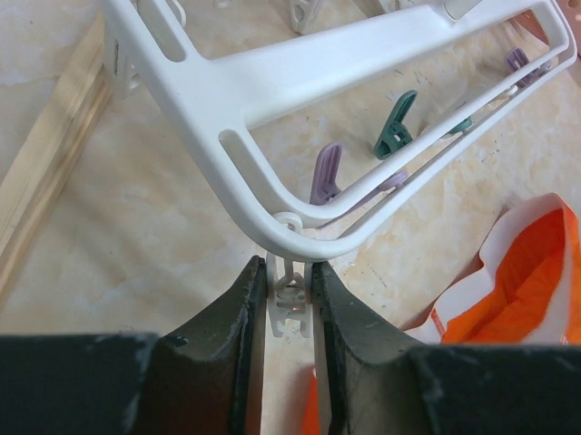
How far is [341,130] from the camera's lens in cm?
27.0

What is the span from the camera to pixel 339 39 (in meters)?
0.171

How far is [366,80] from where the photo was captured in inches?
7.16

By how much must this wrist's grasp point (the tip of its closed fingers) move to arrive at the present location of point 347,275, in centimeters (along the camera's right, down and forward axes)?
(3.7, 1.9, 10.9)

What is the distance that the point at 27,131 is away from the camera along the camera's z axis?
0.646ft

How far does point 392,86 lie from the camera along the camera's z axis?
29.3cm

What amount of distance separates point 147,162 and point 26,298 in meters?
0.090

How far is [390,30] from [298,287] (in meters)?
0.137

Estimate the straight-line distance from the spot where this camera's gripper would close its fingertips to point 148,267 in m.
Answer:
0.099

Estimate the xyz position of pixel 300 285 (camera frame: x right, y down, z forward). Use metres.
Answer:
(0.004, 0.025, 0.142)

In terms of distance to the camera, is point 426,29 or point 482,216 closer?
point 426,29

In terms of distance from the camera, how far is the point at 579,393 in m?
0.030

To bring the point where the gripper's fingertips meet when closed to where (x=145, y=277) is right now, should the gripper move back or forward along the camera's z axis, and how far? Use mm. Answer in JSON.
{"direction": "forward", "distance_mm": 61}

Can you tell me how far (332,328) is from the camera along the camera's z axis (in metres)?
0.093

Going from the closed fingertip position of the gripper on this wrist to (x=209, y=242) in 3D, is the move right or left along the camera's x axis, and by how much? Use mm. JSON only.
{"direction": "left", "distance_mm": 47}

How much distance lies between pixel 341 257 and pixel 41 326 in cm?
17.2

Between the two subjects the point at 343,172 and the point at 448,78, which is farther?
the point at 448,78

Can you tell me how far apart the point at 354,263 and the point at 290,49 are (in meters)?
0.151

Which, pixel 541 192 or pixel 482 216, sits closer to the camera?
pixel 482 216

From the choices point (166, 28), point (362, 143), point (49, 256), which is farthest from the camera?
point (362, 143)

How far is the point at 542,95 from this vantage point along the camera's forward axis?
1.186 feet

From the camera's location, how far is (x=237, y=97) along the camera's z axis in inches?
5.13

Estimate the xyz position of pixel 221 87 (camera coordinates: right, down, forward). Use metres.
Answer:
(-0.022, -0.042, 0.128)

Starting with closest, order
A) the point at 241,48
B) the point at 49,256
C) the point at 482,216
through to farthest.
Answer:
the point at 49,256 → the point at 241,48 → the point at 482,216

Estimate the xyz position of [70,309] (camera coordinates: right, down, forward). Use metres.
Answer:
(-0.110, 0.046, 0.195)

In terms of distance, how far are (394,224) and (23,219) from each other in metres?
0.218

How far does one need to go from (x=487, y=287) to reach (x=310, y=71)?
8.85 inches
